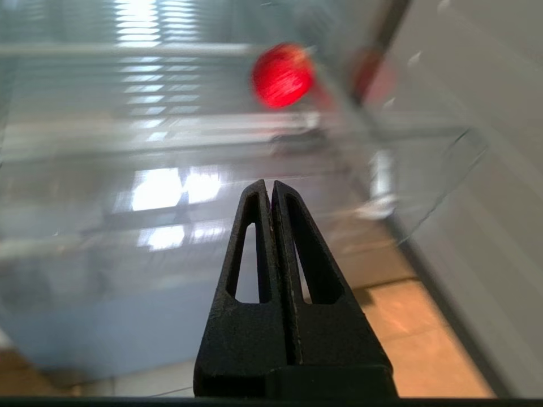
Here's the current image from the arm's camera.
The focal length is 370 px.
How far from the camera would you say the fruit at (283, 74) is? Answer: 45.3 cm
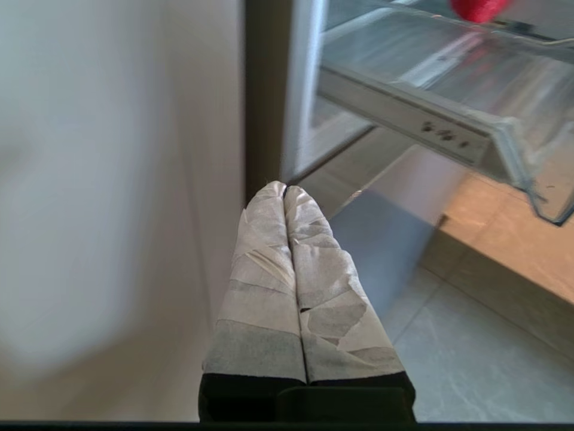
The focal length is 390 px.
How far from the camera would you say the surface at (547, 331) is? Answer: 132.8 cm
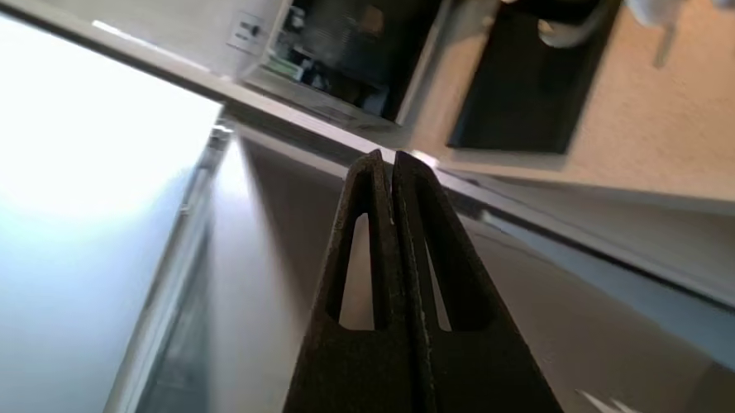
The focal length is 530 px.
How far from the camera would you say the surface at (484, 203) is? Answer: 78.9 cm
